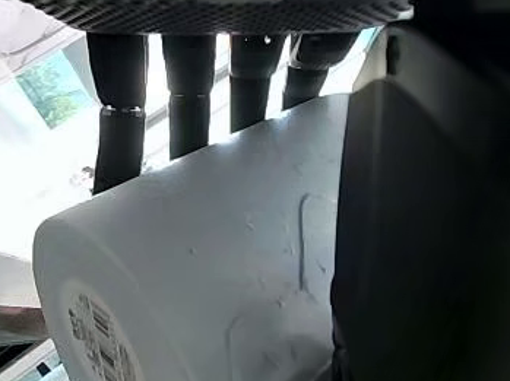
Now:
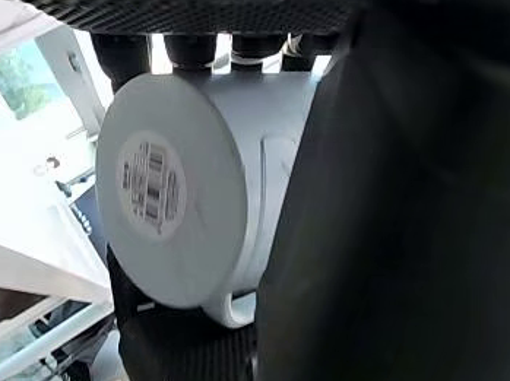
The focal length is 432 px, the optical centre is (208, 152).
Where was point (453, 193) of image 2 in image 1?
on the gripper
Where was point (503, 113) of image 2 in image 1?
on the gripper
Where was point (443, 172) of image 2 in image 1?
on the gripper
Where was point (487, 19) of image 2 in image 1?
on the gripper
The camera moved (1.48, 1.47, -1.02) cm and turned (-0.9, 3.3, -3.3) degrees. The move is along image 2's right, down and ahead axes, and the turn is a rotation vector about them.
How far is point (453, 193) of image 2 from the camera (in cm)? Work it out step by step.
In image 1: it moves with the camera, so can't triangulate
Estimated depth ≈ 4.7 cm
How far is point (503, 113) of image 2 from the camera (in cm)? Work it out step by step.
In image 1: it moves with the camera, so can't triangulate
Estimated depth ≈ 4.3 cm
